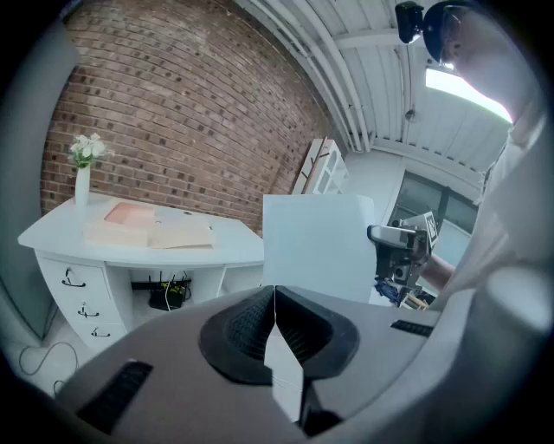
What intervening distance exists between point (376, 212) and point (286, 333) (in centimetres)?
263.8

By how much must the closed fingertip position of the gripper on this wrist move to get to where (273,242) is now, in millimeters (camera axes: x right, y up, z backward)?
(-9, 23, -86)

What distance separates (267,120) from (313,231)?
1254mm

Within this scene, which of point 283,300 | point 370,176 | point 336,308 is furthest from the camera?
point 370,176

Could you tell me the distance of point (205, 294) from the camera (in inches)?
29.83

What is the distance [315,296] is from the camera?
3.38 inches

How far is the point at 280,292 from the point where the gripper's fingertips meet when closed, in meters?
0.014

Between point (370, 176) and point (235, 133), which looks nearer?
point (235, 133)

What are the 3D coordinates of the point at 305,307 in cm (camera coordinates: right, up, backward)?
(1.8, -5.1, -6.9)

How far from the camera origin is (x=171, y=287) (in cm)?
85.8

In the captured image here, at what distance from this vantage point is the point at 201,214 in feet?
3.129

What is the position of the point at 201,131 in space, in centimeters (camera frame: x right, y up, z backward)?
(-51.0, 63.1, -73.1)

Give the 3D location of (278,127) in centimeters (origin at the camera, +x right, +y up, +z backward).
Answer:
(3.5, 92.9, -112.6)

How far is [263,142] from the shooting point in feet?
3.599

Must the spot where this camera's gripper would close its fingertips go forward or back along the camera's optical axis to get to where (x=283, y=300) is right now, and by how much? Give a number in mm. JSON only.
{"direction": "back", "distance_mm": 18}

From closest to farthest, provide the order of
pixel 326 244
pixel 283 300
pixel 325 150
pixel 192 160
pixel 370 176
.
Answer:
pixel 283 300 < pixel 326 244 < pixel 192 160 < pixel 325 150 < pixel 370 176

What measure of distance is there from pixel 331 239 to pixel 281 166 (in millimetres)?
1334

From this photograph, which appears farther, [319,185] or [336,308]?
[319,185]

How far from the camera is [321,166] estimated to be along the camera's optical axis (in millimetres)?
1325

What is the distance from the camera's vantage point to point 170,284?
84.9 centimetres

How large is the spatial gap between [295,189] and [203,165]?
3.360 ft

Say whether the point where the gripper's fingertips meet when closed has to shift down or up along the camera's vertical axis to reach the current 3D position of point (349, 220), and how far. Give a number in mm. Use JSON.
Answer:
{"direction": "up", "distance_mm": 56}

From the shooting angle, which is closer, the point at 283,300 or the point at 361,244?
the point at 283,300

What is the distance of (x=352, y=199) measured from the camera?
7.62 inches

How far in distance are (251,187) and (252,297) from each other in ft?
3.981

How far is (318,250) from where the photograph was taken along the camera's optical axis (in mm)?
194

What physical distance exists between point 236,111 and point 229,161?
1.344ft
